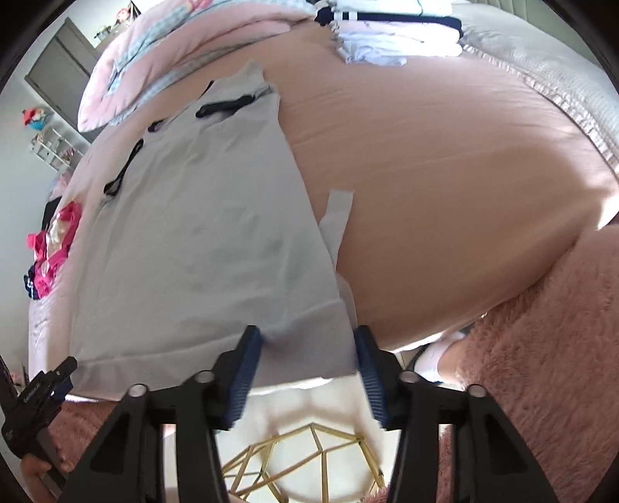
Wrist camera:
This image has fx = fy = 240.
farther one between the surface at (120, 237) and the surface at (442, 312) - the surface at (120, 237)
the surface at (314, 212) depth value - 0.163 m
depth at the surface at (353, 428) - 0.548 m
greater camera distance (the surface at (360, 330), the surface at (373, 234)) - the surface at (373, 234)
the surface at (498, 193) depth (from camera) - 0.128 m
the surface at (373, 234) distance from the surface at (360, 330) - 0.063 m
